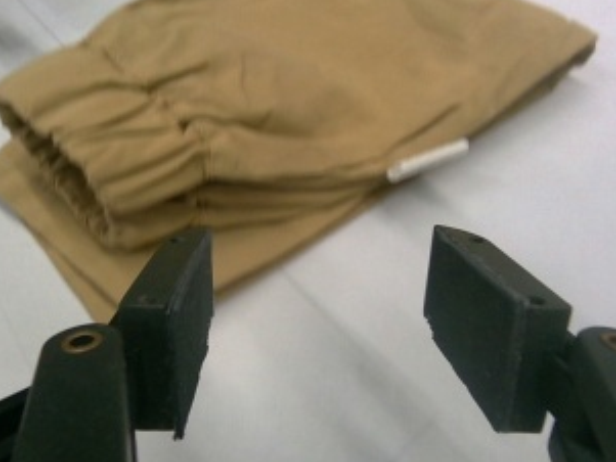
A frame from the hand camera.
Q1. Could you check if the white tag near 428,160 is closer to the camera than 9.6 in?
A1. yes

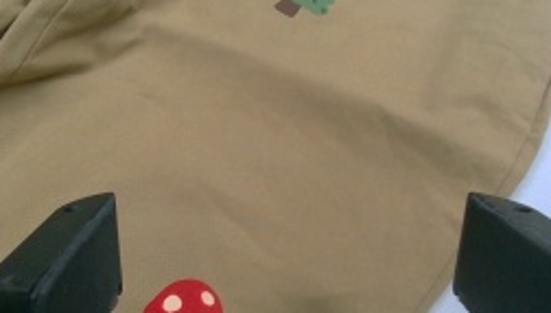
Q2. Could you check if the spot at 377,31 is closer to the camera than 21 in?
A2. yes

